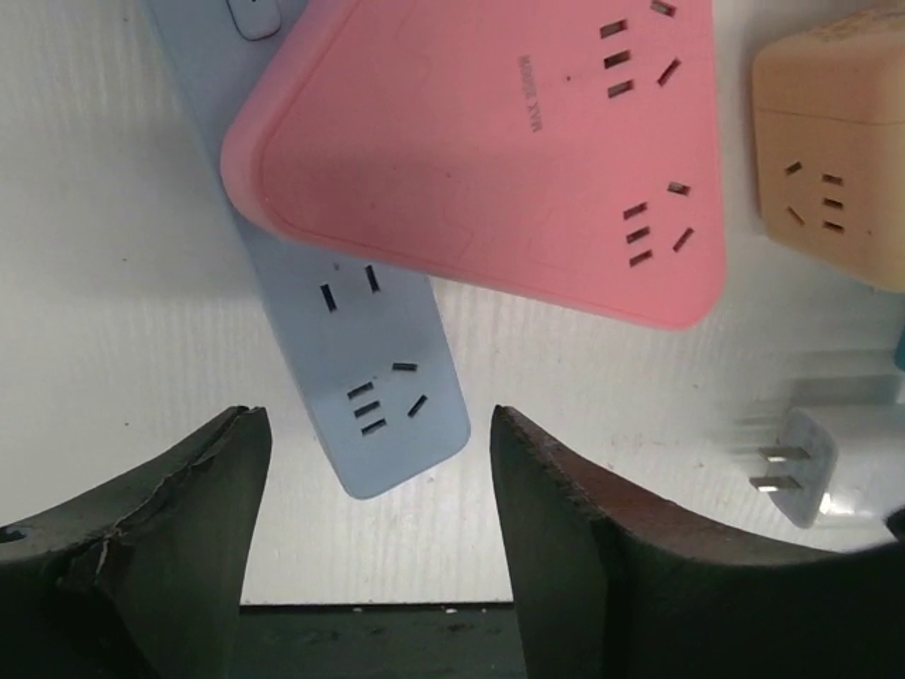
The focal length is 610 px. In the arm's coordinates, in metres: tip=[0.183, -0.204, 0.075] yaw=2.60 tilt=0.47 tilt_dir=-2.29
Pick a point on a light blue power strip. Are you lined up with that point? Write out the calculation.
Light blue power strip: pixel (349, 307)
Going straight down, the gripper lands at: (363, 375)
Gap right in the picture: about -0.004 m
Gap up in the picture: about 0.020 m
Picture right, in the arm's axes = (cos(yaw), sin(yaw)) = (cos(2.60), sin(2.60)) = (-0.857, 0.516)
Picture up, in the arm's axes = (-sin(yaw), cos(yaw)) = (-0.516, -0.857)
Move = gap right * picture right + gap up * picture up = -0.004 * (-0.857, 0.516) + 0.020 * (-0.516, -0.857) = (-0.007, -0.019) m
Goal = tip + move = (0.183, -0.204) + (-0.007, -0.019) = (0.176, -0.223) m
Length of the move = sqrt((-0.007)^2 + (-0.019)^2) = 0.02025 m
Lined up (within 0.02 m)? 0.02025 >= 0.02, so no
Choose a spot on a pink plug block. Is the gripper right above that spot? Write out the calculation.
Pink plug block: pixel (471, 142)
Going straight down, the gripper lands at: (363, 375)
Gap right in the picture: about 0.022 m
Gap up in the picture: about 0.064 m
Picture right, in the arm's axes = (cos(yaw), sin(yaw)) = (cos(2.60), sin(2.60)) = (-0.857, 0.516)
Picture up, in the arm's axes = (-sin(yaw), cos(yaw)) = (-0.516, -0.857)
Move = gap right * picture right + gap up * picture up = 0.022 * (-0.857, 0.516) + 0.064 * (-0.516, -0.857) = (-0.052, -0.043) m
Goal = tip + move = (0.183, -0.204) + (-0.052, -0.043) = (0.131, -0.247) m
Length of the move = sqrt((-0.052)^2 + (-0.043)^2) = 0.067 m
Lined up (within 0.02 m)? 0.067 >= 0.02, so no
